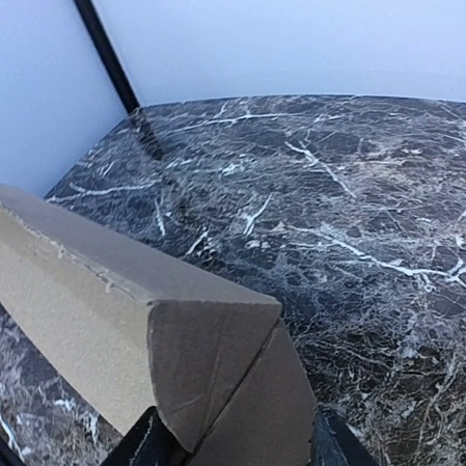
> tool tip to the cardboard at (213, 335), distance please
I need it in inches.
~1.1in
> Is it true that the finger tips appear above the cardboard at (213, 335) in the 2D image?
no
